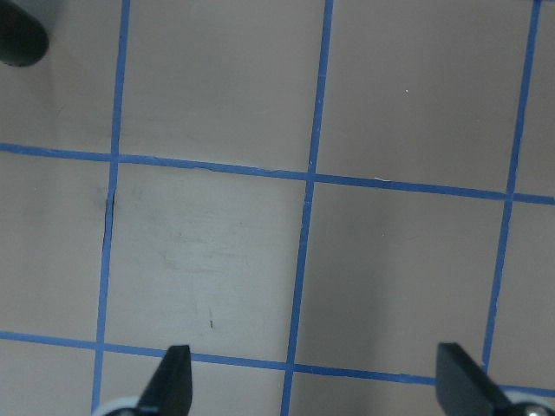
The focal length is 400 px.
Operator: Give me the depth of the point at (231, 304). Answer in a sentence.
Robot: The point at (231, 304) lies at roughly 49.8 cm from the camera.
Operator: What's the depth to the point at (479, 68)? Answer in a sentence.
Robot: Along the camera's viewing axis, the point at (479, 68) is 47.4 cm out.
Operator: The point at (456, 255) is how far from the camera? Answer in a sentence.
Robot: The distance from the camera to the point at (456, 255) is 48.9 cm.
